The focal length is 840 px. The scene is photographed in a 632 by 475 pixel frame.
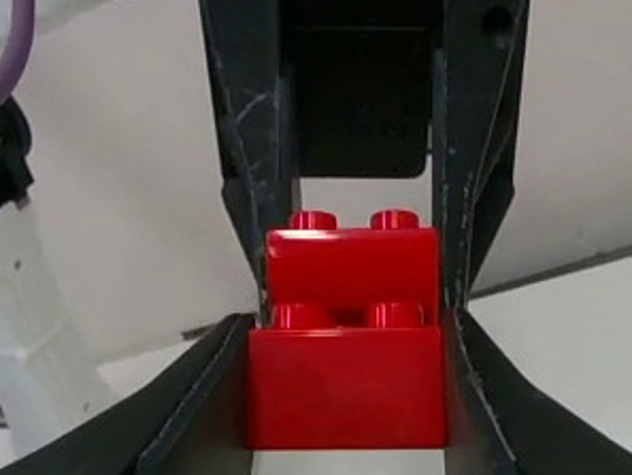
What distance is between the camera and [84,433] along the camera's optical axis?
9.4 cm

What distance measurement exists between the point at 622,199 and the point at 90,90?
0.531 m

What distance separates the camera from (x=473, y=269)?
19.6cm

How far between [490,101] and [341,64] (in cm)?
4.7

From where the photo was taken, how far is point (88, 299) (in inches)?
37.28

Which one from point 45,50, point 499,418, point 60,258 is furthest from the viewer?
point 60,258

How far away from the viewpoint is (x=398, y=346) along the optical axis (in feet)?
0.439

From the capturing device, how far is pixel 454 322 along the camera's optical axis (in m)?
0.134

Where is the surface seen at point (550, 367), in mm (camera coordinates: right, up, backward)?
(189, -105, -670)

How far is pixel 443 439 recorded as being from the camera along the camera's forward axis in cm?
13.0

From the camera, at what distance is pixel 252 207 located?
198 millimetres

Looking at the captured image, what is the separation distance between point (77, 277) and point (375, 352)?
0.840m

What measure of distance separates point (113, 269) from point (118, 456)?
34.04 inches

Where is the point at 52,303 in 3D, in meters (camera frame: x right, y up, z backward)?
(-0.166, -0.041, -0.545)

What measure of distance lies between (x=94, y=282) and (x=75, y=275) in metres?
0.021

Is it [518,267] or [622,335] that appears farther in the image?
[518,267]

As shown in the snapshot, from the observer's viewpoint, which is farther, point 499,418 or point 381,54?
point 381,54

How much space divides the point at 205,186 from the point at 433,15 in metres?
0.664

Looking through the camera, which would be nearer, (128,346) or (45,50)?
(45,50)

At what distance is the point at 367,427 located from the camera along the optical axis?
0.433 feet

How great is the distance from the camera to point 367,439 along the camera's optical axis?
0.131m

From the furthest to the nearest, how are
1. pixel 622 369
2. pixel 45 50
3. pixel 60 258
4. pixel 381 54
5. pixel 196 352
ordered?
1. pixel 60 258
2. pixel 45 50
3. pixel 622 369
4. pixel 381 54
5. pixel 196 352

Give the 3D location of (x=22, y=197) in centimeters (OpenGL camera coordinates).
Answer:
(-17.2, 2.4, -50.8)
